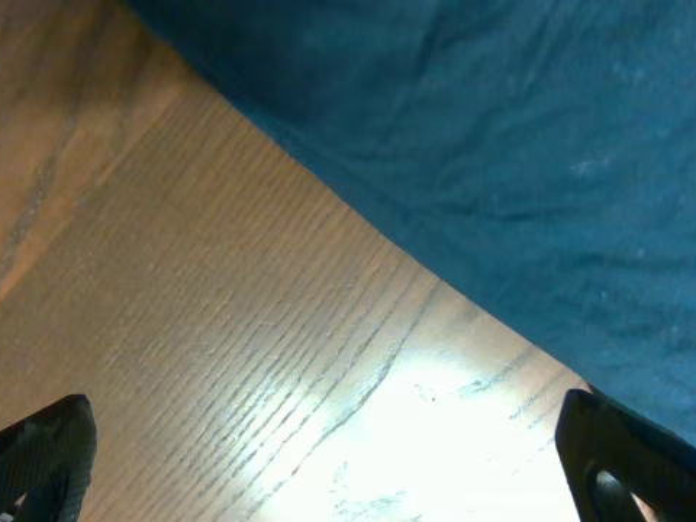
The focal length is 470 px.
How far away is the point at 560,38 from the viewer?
0.673ft

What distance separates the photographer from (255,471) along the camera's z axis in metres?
0.237

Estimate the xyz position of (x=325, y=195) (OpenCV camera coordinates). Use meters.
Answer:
(-0.011, -0.031, 0.221)

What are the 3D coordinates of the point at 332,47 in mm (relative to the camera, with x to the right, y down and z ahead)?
(-7, -90, 197)

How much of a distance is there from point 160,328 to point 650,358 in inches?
9.65

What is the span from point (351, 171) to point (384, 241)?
0.126ft

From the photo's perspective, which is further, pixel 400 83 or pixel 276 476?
pixel 276 476

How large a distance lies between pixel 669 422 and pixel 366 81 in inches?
9.26

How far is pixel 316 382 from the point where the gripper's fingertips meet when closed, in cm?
14.3

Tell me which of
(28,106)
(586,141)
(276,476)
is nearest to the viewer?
(28,106)

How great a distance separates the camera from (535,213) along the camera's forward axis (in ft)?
0.734

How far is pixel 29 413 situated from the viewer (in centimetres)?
21.4

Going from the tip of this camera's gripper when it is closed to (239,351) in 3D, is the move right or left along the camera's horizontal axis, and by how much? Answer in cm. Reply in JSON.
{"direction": "left", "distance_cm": 4.7}

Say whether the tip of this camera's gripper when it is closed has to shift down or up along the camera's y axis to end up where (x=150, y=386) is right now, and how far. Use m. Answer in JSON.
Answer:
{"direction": "down", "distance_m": 0.026}

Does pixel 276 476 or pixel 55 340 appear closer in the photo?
pixel 55 340

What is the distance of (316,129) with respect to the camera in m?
0.206

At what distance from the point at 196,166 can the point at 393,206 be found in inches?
3.60

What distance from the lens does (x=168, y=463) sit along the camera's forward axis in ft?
0.751

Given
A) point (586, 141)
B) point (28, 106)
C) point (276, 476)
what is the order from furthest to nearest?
point (276, 476), point (586, 141), point (28, 106)

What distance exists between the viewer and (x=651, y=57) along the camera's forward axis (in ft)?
0.696

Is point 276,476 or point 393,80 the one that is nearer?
point 393,80

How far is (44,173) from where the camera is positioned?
7.81 inches

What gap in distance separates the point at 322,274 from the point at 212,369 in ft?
0.231

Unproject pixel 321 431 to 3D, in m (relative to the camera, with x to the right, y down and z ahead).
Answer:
(-0.014, 0.087, 0.240)

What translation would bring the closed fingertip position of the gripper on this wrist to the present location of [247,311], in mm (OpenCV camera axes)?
(-43, -11, 128)

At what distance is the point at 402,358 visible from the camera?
0.790 ft

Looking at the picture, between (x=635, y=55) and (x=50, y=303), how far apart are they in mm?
285
